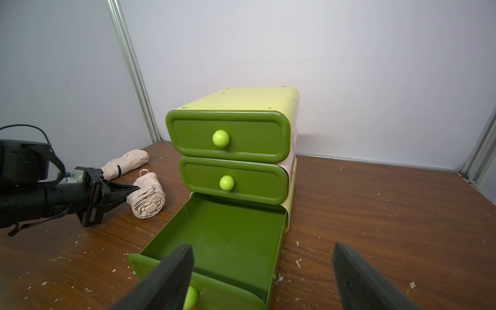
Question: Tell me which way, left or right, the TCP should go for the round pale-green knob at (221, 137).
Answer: Left.

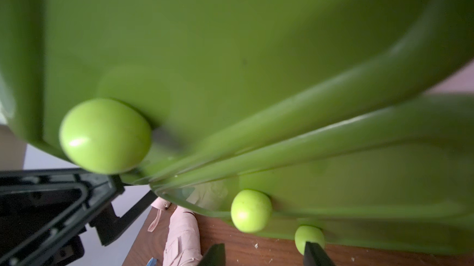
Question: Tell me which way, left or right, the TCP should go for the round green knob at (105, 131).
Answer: Left.

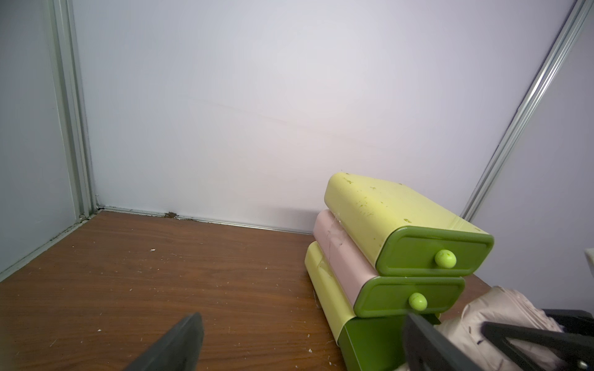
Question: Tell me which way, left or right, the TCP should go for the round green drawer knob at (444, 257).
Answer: Right.

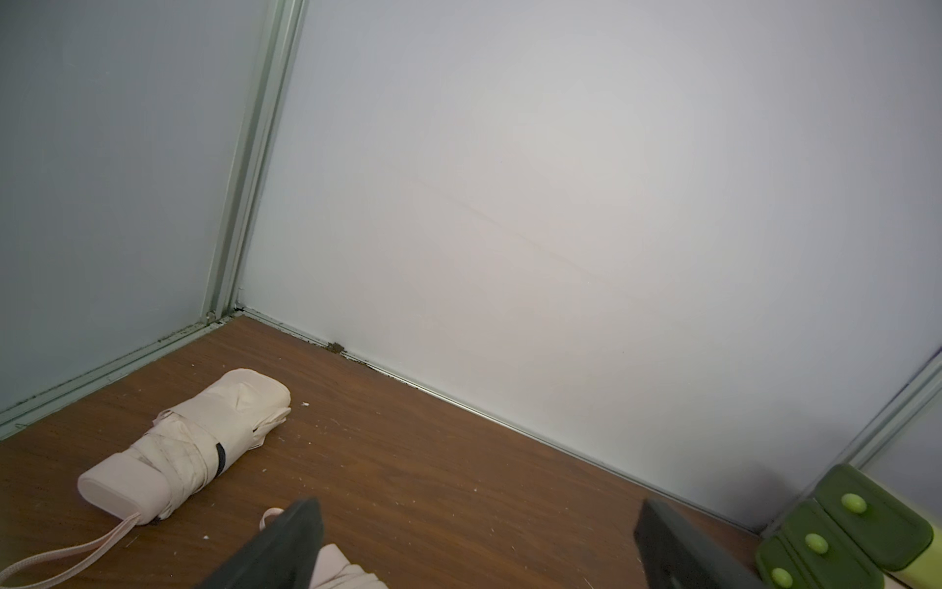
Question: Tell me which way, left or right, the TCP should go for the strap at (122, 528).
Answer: Left.

